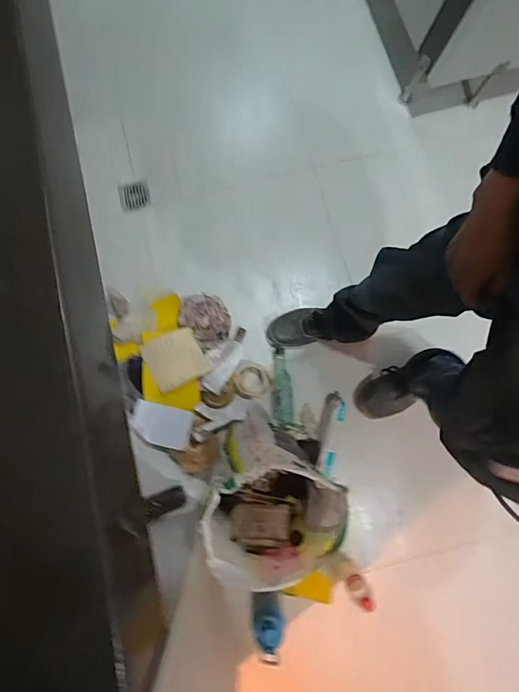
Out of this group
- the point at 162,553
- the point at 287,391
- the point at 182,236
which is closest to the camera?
the point at 162,553

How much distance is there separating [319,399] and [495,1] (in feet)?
3.77

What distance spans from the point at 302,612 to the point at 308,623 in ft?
0.17

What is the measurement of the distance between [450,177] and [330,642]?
145.0cm

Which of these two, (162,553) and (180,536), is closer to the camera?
(162,553)

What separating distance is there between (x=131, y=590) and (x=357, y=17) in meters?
1.89

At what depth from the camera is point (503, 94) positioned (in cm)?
140.1

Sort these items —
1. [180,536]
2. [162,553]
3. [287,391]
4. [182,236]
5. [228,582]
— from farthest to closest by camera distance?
[182,236], [287,391], [180,536], [162,553], [228,582]

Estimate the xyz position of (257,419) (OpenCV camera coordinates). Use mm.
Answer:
(-16, 199, 1251)

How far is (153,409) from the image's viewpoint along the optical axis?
3.989 ft

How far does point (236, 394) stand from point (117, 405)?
358mm

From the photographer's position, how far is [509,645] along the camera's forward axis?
1310 mm

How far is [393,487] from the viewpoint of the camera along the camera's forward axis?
4.252 feet

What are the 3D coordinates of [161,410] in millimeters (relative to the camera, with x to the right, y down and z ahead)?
(-295, 172, 1220)

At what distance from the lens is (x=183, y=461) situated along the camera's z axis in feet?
4.05

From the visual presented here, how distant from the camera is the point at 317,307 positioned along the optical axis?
1.29 m

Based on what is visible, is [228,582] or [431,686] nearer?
[228,582]

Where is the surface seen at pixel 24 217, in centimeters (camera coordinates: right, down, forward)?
(-51.3, -28.4, 82.2)

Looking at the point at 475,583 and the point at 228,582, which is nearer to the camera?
the point at 228,582

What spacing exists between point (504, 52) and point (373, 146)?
427mm

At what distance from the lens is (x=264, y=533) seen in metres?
0.99

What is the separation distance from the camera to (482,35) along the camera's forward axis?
1.07m

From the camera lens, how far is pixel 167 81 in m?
1.58
